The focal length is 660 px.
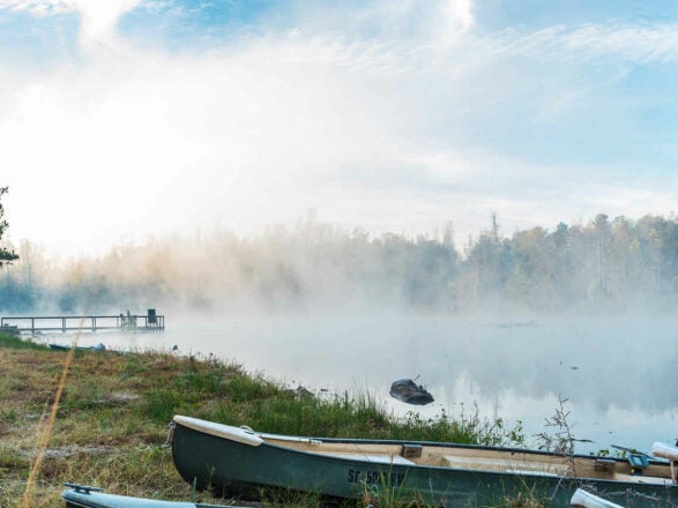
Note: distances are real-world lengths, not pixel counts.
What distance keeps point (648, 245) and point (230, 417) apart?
225 ft

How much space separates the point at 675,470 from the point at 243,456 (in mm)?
4123

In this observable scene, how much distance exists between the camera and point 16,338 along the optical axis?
27.2m

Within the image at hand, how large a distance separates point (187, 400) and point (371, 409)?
323 cm

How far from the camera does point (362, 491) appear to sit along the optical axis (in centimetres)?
567

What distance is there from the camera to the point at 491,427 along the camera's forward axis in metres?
10.3

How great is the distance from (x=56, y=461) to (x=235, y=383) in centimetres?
589

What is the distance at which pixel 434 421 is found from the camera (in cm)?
1061

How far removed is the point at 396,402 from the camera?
16.2m

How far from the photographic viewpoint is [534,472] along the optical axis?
5747 mm

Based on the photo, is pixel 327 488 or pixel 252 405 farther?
pixel 252 405

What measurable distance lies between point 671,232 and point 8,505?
7274cm

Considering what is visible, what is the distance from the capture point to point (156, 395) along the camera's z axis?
1125cm

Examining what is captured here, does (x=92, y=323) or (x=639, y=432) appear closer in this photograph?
(x=639, y=432)

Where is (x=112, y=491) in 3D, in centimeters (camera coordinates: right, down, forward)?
(-184, 194, 531)

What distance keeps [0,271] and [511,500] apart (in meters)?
39.3

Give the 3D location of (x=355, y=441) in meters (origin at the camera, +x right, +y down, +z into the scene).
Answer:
(0.17, 1.97, 6.71)

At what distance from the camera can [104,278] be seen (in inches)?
2248

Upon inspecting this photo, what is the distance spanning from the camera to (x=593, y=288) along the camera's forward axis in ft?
238

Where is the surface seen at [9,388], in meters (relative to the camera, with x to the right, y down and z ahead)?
(-5.99, 2.49, 12.21)

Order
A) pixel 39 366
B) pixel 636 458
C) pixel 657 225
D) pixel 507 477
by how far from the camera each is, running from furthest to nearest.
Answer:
pixel 657 225
pixel 39 366
pixel 636 458
pixel 507 477

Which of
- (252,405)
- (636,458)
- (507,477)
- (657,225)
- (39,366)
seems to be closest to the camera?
(507,477)

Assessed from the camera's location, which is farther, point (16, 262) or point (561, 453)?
point (16, 262)
